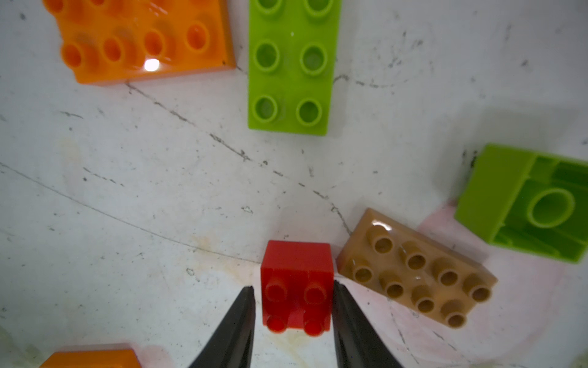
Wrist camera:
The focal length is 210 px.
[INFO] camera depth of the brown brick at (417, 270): 8.9 centimeters
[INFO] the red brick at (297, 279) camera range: 8.9 centimeters
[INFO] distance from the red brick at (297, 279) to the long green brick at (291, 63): 8.0 centimeters
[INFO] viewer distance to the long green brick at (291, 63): 7.3 centimeters
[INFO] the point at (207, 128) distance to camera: 9.3 centimeters
